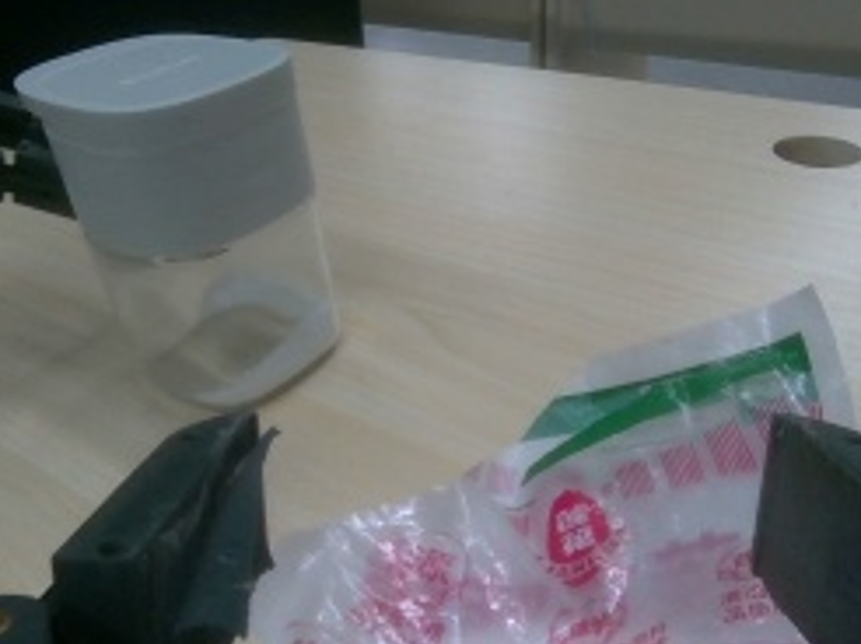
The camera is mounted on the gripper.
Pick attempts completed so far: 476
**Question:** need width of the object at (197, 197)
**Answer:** 3.2 in

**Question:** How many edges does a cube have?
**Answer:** A cube has 12 edges.

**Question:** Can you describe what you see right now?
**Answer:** A clear container with a grey lid stands on a light wooden table, and a crumpled plastic bag with red and green printing lies near my dark gripper jaws.

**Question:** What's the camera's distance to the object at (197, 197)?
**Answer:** 9.8 in

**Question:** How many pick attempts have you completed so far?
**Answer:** 476 pick attempts

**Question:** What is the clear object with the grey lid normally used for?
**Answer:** It is normally used for storing things such as dry food.

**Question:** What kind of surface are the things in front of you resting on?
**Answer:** A light wood-grain tabletop

